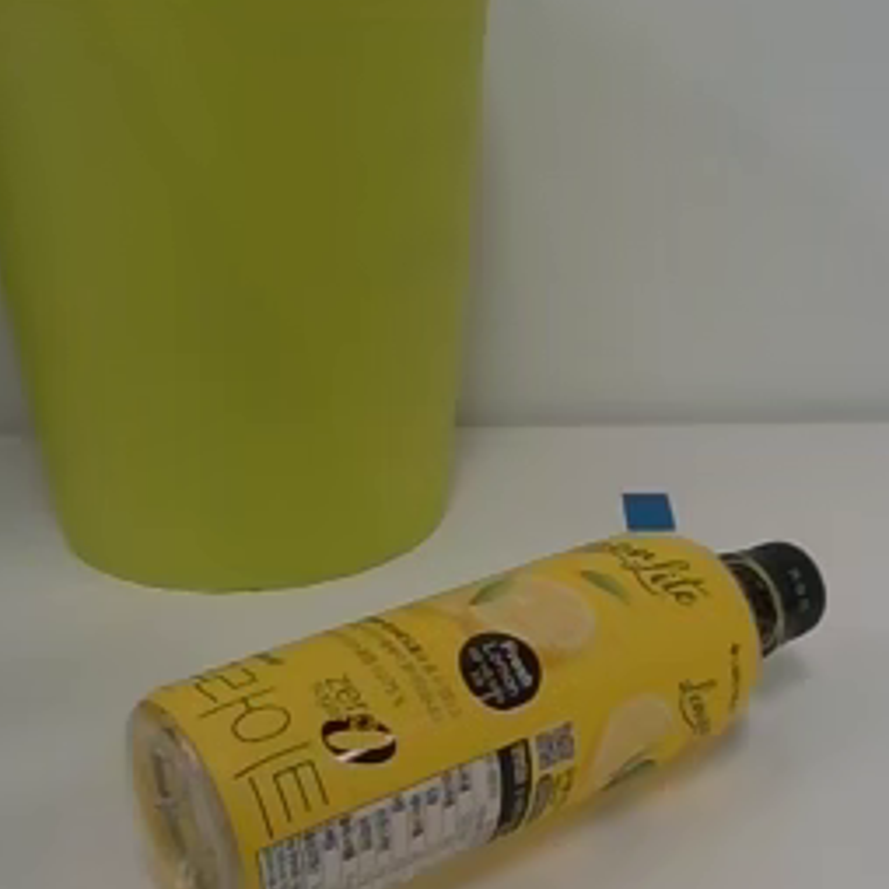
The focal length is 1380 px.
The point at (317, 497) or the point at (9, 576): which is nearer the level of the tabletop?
point at (9, 576)

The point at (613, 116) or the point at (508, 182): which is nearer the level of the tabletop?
point at (508, 182)

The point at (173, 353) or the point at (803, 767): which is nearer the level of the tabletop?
point at (803, 767)

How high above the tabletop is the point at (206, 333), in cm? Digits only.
10.0

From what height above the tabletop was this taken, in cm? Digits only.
22.9

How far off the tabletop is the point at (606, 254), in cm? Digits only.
8.1

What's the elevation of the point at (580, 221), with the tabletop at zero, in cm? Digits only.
9.6

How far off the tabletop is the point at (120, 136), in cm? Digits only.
16.5

